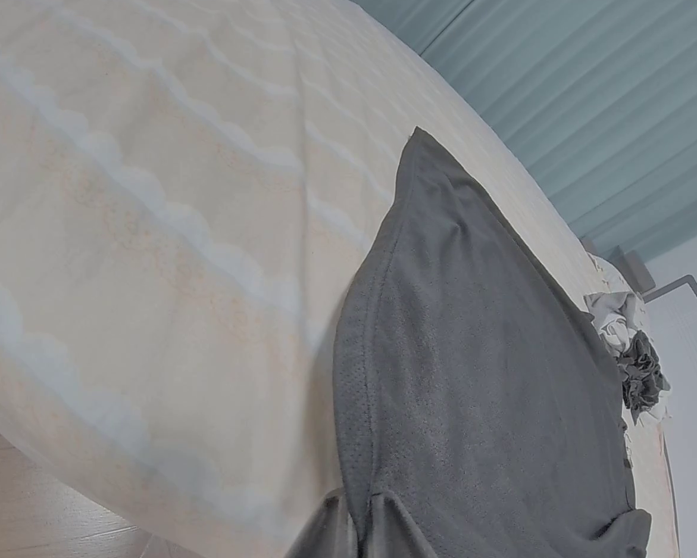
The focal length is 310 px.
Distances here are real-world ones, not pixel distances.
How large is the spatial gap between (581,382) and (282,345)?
14.85 inches

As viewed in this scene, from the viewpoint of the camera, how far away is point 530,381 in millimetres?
224

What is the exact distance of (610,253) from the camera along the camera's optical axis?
1.589 meters

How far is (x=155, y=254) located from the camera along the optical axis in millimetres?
111

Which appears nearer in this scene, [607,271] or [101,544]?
[101,544]

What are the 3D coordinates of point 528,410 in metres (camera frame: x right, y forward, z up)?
(0.141, 0.204, -0.098)

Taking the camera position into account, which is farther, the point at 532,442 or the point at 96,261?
the point at 532,442

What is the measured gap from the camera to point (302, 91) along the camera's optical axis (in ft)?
0.865

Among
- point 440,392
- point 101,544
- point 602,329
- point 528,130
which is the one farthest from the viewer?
point 528,130

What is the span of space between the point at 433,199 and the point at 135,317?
255mm

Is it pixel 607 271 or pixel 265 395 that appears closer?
pixel 265 395

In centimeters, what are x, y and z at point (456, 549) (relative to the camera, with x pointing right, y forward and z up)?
(5.3, 10.9, -12.8)

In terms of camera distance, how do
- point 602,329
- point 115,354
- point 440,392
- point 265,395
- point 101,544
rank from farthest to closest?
point 602,329 > point 101,544 > point 440,392 > point 265,395 > point 115,354

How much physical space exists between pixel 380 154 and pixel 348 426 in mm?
247

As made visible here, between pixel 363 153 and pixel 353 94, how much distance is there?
0.426 feet

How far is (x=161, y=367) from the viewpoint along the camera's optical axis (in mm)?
93

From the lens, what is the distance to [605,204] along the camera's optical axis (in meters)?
1.432

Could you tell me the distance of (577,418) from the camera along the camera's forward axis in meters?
0.260

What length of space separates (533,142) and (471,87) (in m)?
0.411

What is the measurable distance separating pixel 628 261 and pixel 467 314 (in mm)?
2012

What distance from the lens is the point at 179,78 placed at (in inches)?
6.93

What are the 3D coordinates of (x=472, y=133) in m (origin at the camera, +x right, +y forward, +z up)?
(0.299, 0.715, 0.369)

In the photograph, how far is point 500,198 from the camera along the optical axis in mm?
521
